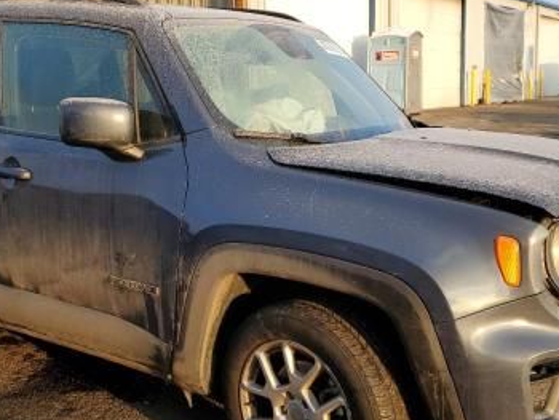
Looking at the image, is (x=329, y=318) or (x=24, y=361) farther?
(x=24, y=361)

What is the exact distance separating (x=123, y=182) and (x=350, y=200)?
1.02 m

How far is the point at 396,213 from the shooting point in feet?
8.55

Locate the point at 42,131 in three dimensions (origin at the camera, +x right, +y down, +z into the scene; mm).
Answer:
(-1063, -349, 3595)

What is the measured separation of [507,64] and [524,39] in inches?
86.2

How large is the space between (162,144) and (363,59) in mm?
17414

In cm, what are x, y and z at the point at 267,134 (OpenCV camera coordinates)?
(-5, -29, 316)

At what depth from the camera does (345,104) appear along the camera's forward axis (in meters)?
3.86

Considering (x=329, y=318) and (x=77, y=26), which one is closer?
(x=329, y=318)

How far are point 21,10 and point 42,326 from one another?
58.4 inches

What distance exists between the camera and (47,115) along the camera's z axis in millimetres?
3607

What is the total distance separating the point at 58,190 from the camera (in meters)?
3.43

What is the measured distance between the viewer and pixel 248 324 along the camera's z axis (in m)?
2.94

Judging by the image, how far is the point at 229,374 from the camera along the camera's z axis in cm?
302

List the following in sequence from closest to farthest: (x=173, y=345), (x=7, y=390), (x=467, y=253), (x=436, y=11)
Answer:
(x=467, y=253) → (x=173, y=345) → (x=7, y=390) → (x=436, y=11)

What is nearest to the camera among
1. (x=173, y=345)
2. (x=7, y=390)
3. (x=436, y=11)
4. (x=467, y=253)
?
(x=467, y=253)

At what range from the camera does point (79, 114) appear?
9.99 ft

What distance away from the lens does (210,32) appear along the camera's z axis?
3.53m

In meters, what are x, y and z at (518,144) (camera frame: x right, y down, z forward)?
(1.01, -0.28, 3.44)

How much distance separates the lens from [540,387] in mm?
2513

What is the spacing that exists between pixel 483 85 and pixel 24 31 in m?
26.7

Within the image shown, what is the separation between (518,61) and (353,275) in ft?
104

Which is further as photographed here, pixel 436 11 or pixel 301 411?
pixel 436 11
